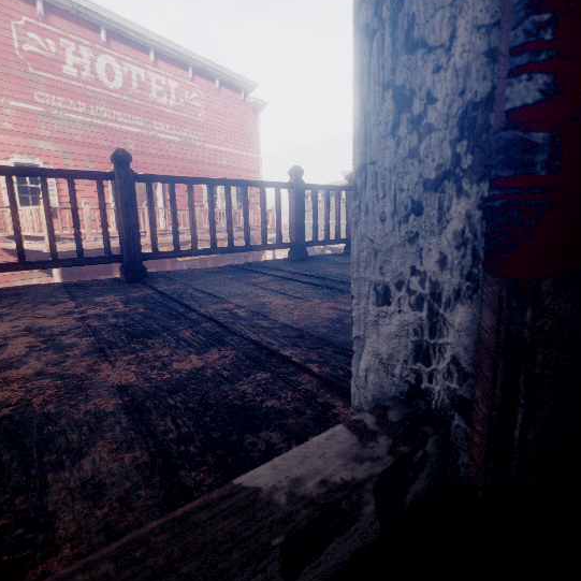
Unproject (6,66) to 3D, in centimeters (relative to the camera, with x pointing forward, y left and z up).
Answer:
(1054, 858, 683)

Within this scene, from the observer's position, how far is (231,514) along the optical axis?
0.39 metres

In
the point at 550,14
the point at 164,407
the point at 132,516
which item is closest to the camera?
the point at 550,14

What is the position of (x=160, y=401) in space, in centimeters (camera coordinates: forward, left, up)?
(104, 38, -32)

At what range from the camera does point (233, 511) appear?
389 millimetres

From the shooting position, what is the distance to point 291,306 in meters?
2.06

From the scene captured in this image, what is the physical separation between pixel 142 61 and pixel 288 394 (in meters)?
17.2

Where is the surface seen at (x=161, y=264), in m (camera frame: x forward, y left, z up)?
(15.72, 5.78, 1.20)

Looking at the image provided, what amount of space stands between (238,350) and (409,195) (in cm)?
106

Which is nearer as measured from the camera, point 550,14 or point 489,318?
point 550,14

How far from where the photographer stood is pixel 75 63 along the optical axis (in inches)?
473

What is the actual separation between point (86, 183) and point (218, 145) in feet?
23.6

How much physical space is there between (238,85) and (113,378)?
2071cm

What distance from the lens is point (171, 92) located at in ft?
49.8

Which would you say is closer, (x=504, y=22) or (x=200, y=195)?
(x=504, y=22)

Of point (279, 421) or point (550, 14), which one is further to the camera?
point (279, 421)

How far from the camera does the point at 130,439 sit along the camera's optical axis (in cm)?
86

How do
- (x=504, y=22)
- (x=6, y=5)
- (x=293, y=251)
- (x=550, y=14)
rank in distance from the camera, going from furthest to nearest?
(x=6, y=5)
(x=293, y=251)
(x=504, y=22)
(x=550, y=14)

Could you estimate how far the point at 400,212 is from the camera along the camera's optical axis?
548 millimetres

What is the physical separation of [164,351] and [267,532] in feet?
3.88

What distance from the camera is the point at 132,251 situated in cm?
312

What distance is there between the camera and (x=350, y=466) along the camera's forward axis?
0.45m

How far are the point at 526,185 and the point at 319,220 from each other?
25.2 meters
